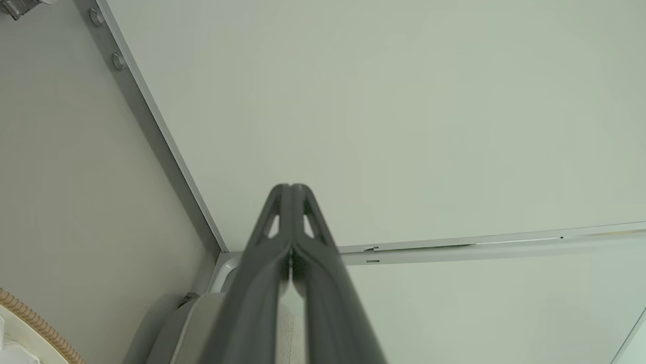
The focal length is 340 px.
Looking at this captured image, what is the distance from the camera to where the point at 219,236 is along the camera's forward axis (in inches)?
36.71

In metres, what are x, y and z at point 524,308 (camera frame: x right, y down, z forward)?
(0.548, 0.344, 0.950)

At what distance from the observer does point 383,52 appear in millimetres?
663

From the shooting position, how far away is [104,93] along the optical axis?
0.70 meters

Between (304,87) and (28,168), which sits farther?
(304,87)

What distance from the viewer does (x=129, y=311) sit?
0.65 metres

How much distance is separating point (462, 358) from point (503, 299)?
28.8 centimetres

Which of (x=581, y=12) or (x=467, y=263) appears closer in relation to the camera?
(x=581, y=12)

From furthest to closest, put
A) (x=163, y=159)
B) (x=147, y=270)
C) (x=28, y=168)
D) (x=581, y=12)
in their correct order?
(x=163, y=159) → (x=147, y=270) → (x=581, y=12) → (x=28, y=168)

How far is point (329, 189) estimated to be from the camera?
0.83 meters

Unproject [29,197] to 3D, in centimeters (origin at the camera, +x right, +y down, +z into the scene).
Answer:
(-47.8, 2.4, 48.5)

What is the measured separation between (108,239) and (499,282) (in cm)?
95.1

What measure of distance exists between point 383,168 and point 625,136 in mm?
456

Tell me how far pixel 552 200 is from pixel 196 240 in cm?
90.7

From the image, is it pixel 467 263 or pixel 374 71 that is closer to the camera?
pixel 374 71

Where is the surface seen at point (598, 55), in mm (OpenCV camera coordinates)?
(474, -217, 627)

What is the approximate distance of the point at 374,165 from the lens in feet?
2.59

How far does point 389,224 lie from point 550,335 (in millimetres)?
601

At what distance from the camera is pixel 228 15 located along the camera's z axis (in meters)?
0.64

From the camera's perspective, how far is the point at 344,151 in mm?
775

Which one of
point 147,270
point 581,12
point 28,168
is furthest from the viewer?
point 147,270

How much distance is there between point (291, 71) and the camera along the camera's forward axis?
0.69 metres

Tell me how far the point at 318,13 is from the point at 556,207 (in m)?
0.66
